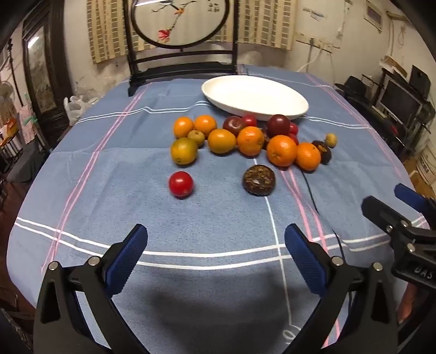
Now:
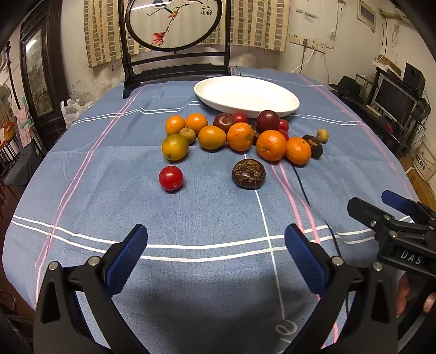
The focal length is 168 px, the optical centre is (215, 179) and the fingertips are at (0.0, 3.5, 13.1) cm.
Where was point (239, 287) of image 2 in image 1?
[249, 295]
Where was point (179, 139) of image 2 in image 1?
[188, 143]
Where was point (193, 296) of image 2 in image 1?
[204, 304]
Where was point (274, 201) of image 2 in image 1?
[284, 208]
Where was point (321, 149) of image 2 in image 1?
[330, 154]
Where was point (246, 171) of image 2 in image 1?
[258, 177]
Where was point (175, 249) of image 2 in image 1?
[186, 257]
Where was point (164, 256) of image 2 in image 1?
[175, 264]
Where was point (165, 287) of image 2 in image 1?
[176, 294]
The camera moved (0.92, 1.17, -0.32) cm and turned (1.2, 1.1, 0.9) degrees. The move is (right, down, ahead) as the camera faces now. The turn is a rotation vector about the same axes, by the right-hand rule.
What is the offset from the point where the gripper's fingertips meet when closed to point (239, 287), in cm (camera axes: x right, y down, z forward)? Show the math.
In image 1: (249, 295)
Lens distortion: too large to triangulate
Depth ~ 12.8 cm
Right of the camera ~ 2.1 cm
Down from the camera ~ 9.9 cm
Offset = (right, down, depth) - fingertips = (2.1, 9.9, 12.8) - (0.0, 3.5, 13.1) = (2.1, 6.4, -0.3) cm
Between the fingers? no
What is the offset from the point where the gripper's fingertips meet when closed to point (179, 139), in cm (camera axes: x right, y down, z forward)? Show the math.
In image 1: (188, 143)
Lens distortion: small
Without the rotation = (188, 143) rotated by (-1.2, -1.1, -0.9) degrees = (184, 147)
Disparity in y = 147 - 139 = 8 px, too small to triangulate
Depth ~ 22.3 cm
Right of the camera ~ -5.0 cm
Down from the camera ~ -5.4 cm
Offset = (right, down, depth) - fingertips = (-5.0, -5.4, 22.3) - (0.0, 3.5, 13.1) = (-5.0, -8.9, 9.2) cm
Between the fingers? no
